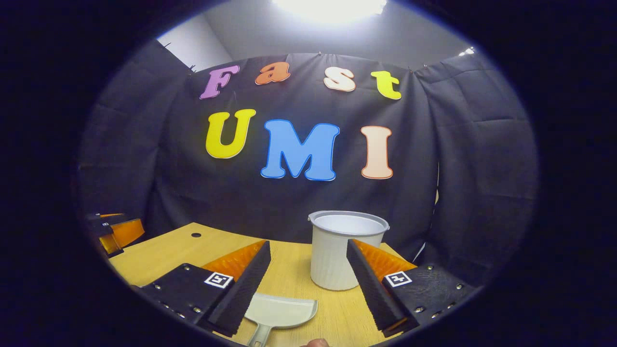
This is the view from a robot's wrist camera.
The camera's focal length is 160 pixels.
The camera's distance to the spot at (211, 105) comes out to 0.674 m.
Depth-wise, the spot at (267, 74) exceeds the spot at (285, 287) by 0.338 m.
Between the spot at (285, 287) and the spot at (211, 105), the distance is 1.034 m.
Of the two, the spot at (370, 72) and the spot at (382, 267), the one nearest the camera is the spot at (382, 267).
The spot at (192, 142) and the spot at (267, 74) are 0.612 m apart.
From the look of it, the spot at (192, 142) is 0.669 m from the camera.
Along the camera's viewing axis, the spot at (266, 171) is 0.671 m out.
